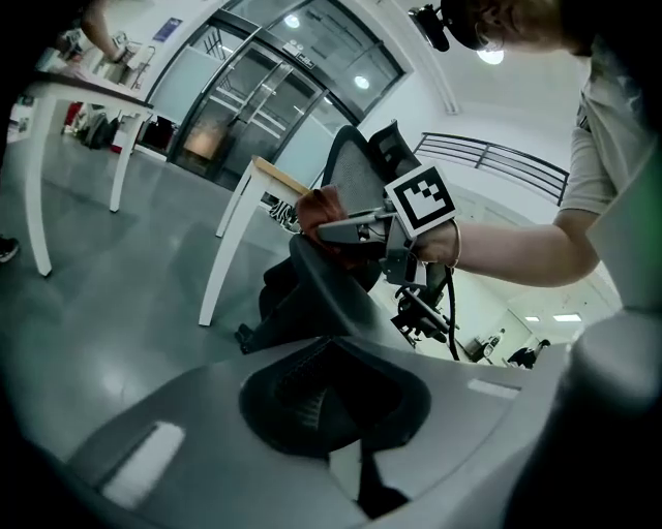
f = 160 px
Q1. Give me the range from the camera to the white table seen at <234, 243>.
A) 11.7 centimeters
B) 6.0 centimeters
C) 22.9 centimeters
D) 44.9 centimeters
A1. D

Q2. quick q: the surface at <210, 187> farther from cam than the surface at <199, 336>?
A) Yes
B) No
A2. A

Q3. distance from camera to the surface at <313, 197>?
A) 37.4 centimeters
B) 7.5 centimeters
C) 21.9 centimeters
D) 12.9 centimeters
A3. C

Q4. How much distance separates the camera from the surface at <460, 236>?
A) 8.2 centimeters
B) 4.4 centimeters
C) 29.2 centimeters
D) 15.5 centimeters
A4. D

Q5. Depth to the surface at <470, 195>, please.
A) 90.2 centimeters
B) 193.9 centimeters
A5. B

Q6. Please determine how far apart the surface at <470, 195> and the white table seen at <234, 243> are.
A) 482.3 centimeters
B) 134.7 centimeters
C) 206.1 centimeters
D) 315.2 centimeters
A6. D

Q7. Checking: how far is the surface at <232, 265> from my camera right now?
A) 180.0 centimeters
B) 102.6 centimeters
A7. B

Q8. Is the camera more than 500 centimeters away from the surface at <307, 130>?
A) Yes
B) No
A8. B

